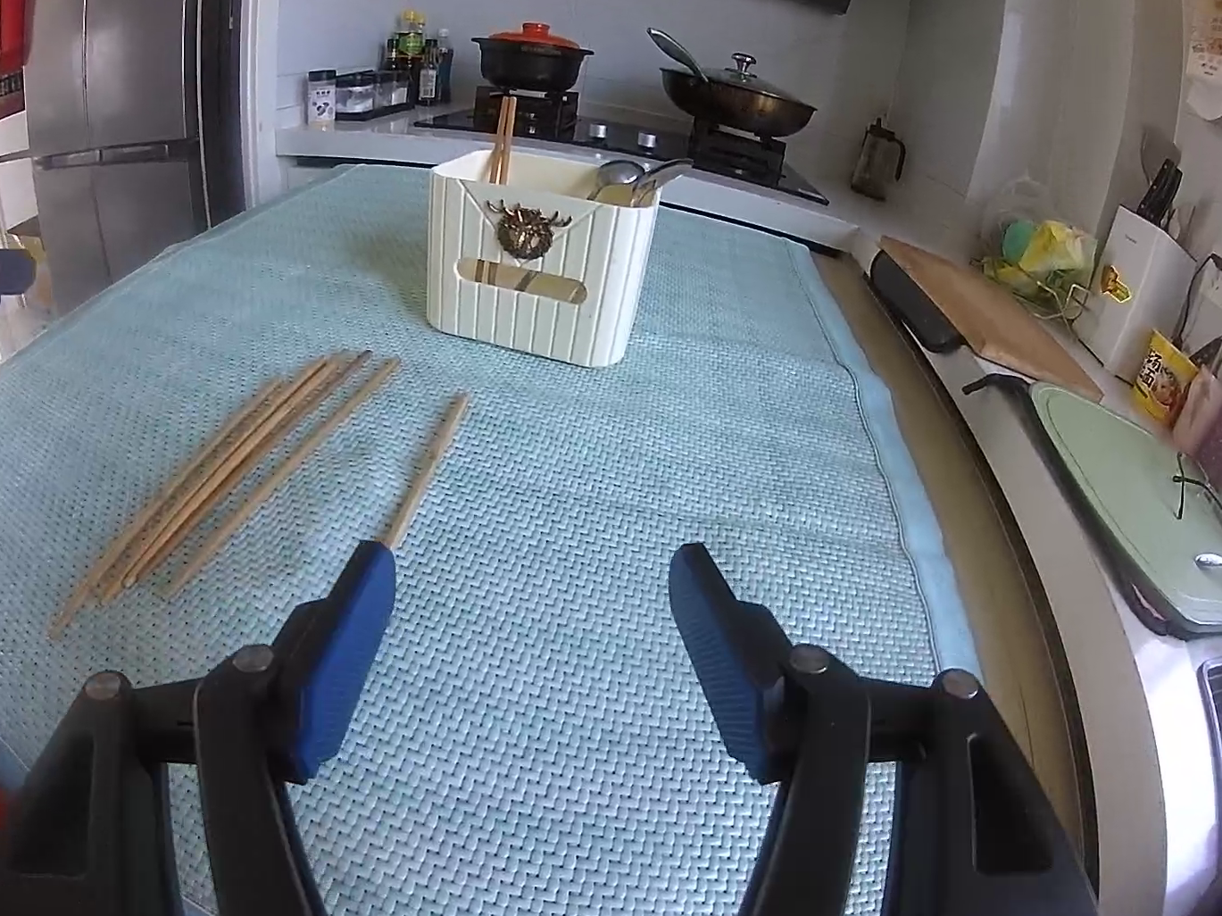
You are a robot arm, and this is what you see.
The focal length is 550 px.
Which is more close to camera, the cutting board at (967,299) or the chopstick at (377,379)?
(1) the cutting board
(2) the chopstick
(2)
Any idea how wide the cream utensil holder at (565,303) is?
(1) 16cm
(2) 9cm
(1)
From this vantage point, how far off is the cream utensil holder at (565,303)?
(1) 38cm
(2) 14cm
(3) 23cm
(4) 9cm
(1)
